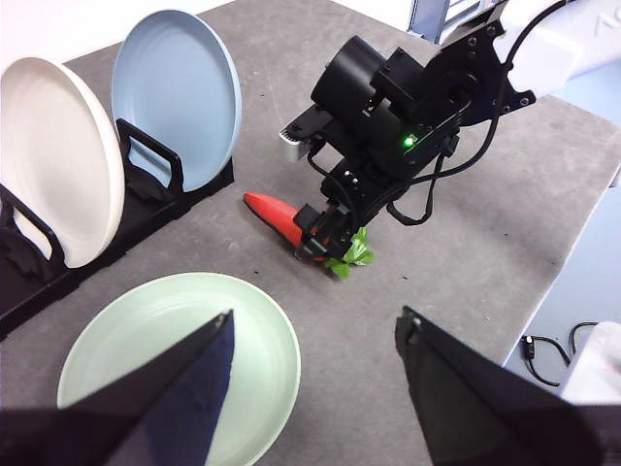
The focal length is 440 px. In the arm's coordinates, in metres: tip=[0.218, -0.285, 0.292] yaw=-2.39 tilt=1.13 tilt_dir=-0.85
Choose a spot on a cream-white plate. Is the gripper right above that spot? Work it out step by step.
Cream-white plate: pixel (52, 154)
Where the gripper would land: below the image
Gap right in the image ~ -0.257 m
Gap up in the image ~ 0.299 m
Image right, in the arm's axes = (cos(yaw), sin(yaw)) = (cos(-2.39), sin(-2.39)) = (-0.731, -0.683)
Image up, in the arm's axes = (-sin(yaw), cos(yaw)) = (0.683, -0.731)
Move = gap right * image right + gap up * image up = -0.257 * (-0.731, -0.683) + 0.299 * (0.683, -0.731) = (0.392, -0.043) m
Goal = tip + move = (0.218, -0.285) + (0.392, -0.043) = (0.610, -0.328) m
Distance to move = sqrt(0.392**2 + (-0.043)**2) = 0.394 m
Lined up (within 0.02 m)? 0.394 >= 0.02, so no
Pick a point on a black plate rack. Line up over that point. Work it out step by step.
Black plate rack: pixel (146, 209)
Where the gripper would land: below the image
Gap right in the image ~ -0.185 m
Gap up in the image ~ 0.311 m
Image right, in the arm's axes = (cos(yaw), sin(yaw)) = (cos(-2.39), sin(-2.39)) = (-0.731, -0.683)
Image up, in the arm's axes = (-sin(yaw), cos(yaw)) = (0.683, -0.731)
Move = gap right * image right + gap up * image up = -0.185 * (-0.731, -0.683) + 0.311 * (0.683, -0.731) = (0.348, -0.101) m
Goal = tip + move = (0.218, -0.285) + (0.348, -0.101) = (0.566, -0.386) m
Distance to move = sqrt(0.348**2 + (-0.101)**2) = 0.362 m
Lined up to begin with (within 0.02 m)? 0.362 >= 0.02, so no
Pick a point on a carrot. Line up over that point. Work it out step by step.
Carrot: pixel (273, 211)
Where the gripper would land: below the image
Gap right in the image ~ -0.035 m
Gap up in the image ~ 0.307 m
Image right, in the arm's axes = (cos(yaw), sin(yaw)) = (cos(-2.39), sin(-2.39)) = (-0.731, -0.683)
Image up, in the arm's axes = (-sin(yaw), cos(yaw)) = (0.683, -0.731)
Move = gap right * image right + gap up * image up = -0.035 * (-0.731, -0.683) + 0.307 * (0.683, -0.731) = (0.235, -0.201) m
Goal = tip + move = (0.218, -0.285) + (0.235, -0.201) = (0.453, -0.486) m
Distance to move = sqrt(0.235**2 + (-0.201)**2) = 0.309 m
Lined up to begin with (within 0.02 m)? 0.309 >= 0.02, so no
